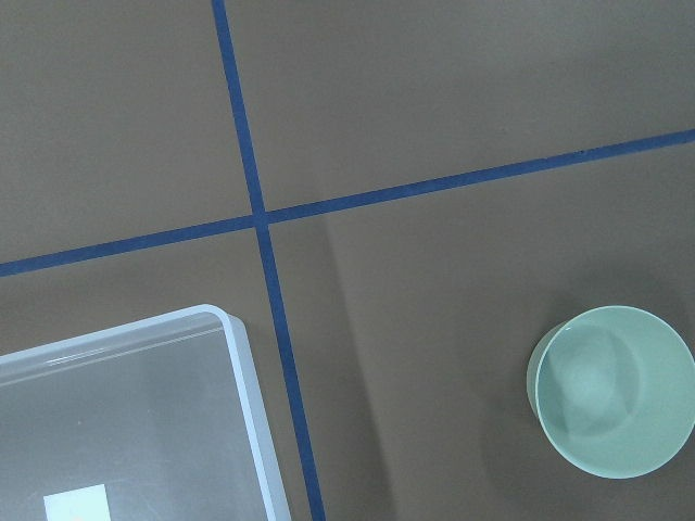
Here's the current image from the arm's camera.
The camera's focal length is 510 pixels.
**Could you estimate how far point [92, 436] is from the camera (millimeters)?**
374 mm.

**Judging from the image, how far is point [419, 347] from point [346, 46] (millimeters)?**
245 mm.

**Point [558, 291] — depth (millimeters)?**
399 mm.

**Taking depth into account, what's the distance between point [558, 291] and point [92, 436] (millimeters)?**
372 mm.

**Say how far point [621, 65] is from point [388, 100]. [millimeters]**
196 mm.

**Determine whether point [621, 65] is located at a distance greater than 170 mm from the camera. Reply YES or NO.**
YES.

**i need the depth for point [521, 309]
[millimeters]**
396 mm.

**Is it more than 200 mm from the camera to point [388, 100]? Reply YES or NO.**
YES.

